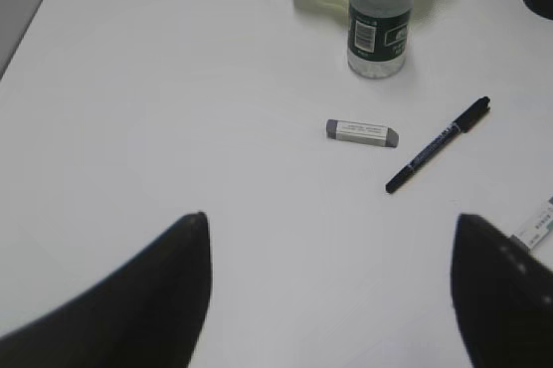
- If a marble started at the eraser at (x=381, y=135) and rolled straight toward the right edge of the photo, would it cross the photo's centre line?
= no
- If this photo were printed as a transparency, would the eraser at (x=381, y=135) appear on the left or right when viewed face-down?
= left
